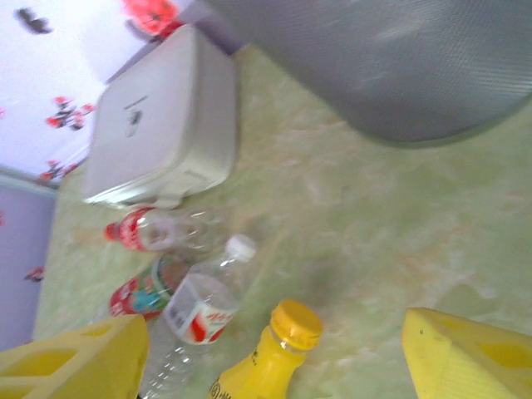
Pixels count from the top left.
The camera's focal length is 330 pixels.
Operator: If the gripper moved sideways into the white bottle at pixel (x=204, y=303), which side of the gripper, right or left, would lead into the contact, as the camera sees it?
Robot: Left.
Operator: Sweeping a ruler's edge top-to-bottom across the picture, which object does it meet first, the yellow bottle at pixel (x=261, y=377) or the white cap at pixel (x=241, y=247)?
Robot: The white cap.
